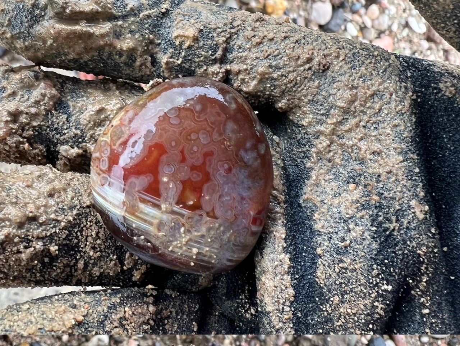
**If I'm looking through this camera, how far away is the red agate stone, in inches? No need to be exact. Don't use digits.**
five inches

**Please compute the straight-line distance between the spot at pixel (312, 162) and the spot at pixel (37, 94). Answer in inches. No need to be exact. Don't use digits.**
three inches

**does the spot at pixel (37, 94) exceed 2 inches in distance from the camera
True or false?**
true

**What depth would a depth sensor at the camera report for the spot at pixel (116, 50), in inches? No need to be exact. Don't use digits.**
six inches

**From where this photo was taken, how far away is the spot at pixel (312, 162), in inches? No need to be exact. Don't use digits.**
six inches

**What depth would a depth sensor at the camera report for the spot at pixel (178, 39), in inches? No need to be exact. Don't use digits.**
six inches

